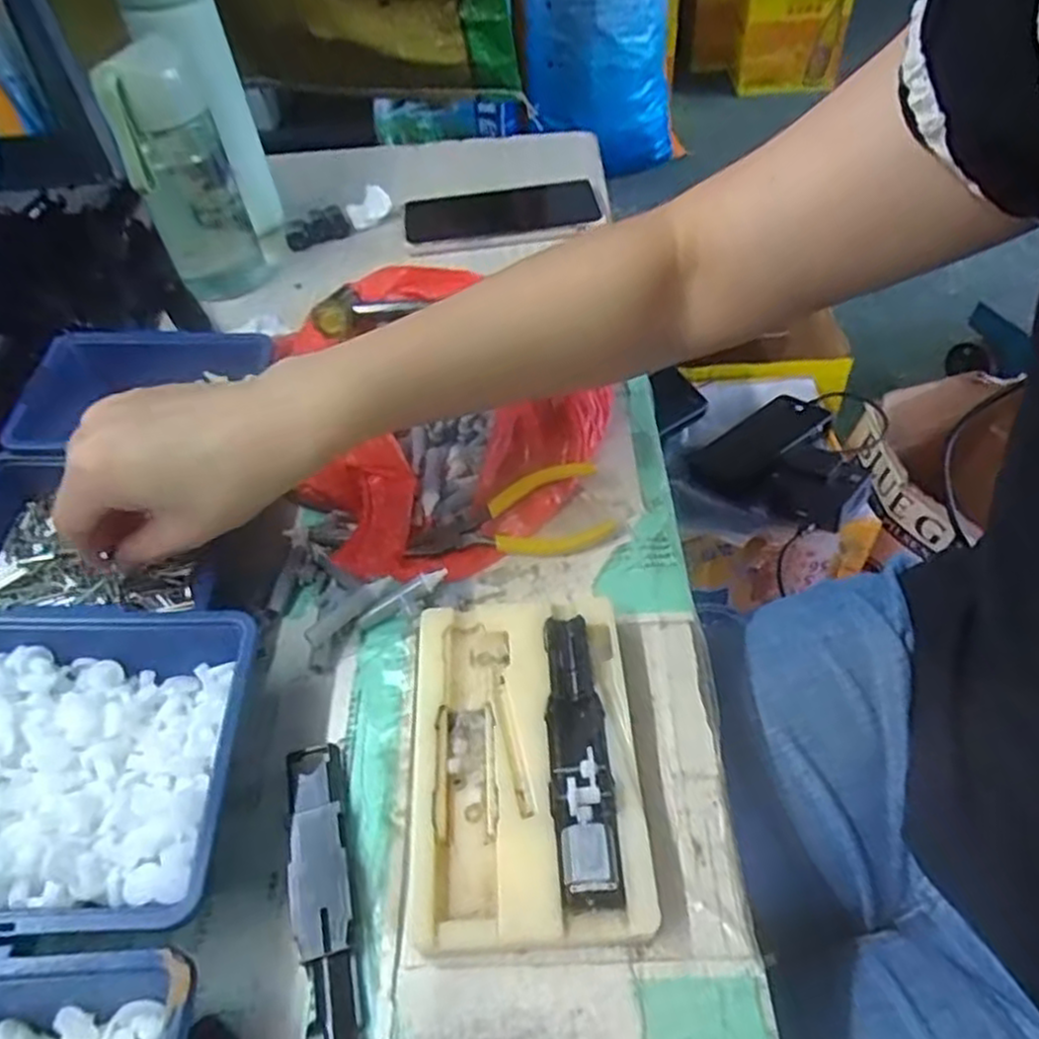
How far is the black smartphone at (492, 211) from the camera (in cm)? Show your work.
Edge pixels: (404, 226), (598, 202)
Actual size across the view ≈ 16.0 cm
Size in the image = sqrt((598 - 404)^2 + (226 - 202)^2) = 195 px
Focal length ≈ 720 px
Depth = focal length * actual size / size in the image = 720 * 16.0 / 195 = 59.1 cm
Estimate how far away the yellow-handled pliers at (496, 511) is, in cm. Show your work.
Edge pixels: (423, 530), (594, 473)
Actual size across the view ≈ 9.5 cm
Size in the image = sqrt((594 - 423)^2 + (530 - 473)^2) = 180 px
Depth = focal length * actual size / size in the image = 720 * 9.5 / 180 = 38.0 cm
